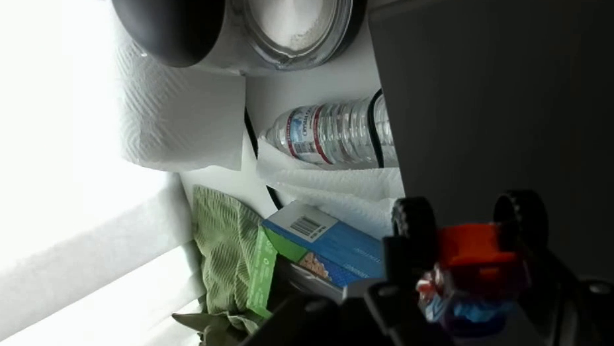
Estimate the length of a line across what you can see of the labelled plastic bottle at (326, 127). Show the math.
Real size ~ 6.2 cm
Edges: (323, 104), (332, 164)
Size in pixels = sqrt((332 - 323)**2 + (164 - 104)**2) = 61 px
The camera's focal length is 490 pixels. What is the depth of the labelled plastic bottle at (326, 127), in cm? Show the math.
Distance = focal length * real size / size in pixels = 490 * 6.2 / 61 = 49.8 cm
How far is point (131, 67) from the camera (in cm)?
49.8
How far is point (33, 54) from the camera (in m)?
0.57
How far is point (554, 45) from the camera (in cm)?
23.3
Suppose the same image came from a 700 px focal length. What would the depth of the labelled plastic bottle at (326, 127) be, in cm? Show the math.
Distance = focal length * real size / size in pixels = 700 * 6.2 / 61 = 71.1 cm
